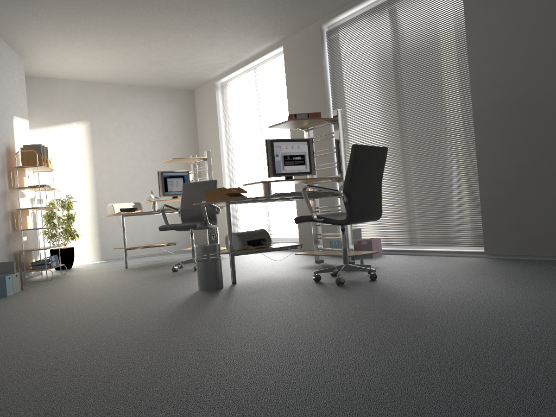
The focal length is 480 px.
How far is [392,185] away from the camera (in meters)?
5.48

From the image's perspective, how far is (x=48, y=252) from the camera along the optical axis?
7.46 meters

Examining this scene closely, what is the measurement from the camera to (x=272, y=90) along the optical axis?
7.40 meters

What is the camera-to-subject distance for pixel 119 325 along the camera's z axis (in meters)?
2.88

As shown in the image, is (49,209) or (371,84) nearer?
(371,84)

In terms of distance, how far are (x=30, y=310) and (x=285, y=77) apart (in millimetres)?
4673

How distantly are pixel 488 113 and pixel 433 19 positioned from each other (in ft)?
3.96

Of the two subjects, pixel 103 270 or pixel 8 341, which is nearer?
pixel 8 341

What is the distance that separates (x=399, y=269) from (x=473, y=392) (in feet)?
9.14

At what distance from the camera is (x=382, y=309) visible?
2713 millimetres

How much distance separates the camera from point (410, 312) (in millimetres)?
2592

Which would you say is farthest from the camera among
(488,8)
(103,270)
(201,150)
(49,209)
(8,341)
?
(201,150)

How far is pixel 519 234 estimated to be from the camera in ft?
14.0

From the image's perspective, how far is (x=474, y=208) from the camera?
4.68 m

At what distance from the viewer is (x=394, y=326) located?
7.64ft

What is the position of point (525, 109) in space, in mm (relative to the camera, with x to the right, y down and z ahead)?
(2138, -857, 4163)

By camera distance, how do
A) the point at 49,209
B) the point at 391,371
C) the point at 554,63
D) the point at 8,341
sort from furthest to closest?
the point at 49,209
the point at 554,63
the point at 8,341
the point at 391,371

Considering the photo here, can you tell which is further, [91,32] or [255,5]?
[91,32]

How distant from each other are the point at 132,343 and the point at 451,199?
358cm

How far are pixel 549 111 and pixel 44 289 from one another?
5025 millimetres

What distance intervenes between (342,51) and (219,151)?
3.23 metres

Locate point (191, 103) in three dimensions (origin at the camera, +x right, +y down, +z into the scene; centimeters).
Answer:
(-163, -197, 904)

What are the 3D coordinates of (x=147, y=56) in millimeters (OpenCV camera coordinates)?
(-1892, -2208, 7006)
